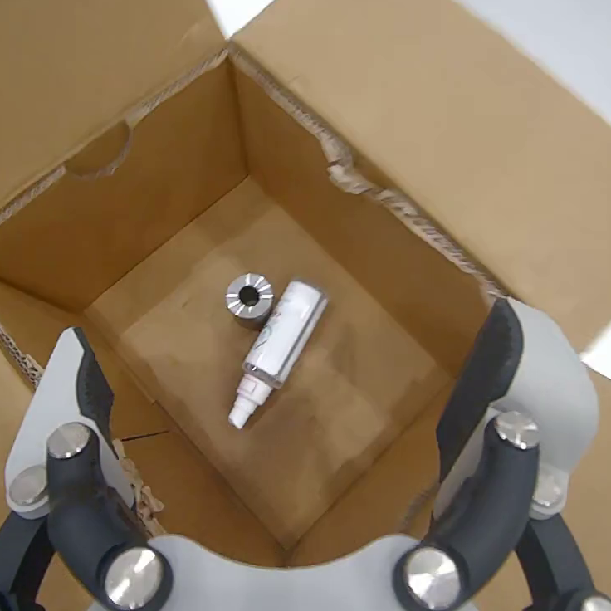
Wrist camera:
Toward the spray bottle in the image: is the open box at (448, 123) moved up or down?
down

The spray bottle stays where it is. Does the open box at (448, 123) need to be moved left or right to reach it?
left

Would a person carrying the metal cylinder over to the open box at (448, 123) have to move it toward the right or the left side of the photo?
right

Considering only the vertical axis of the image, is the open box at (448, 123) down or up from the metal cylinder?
up

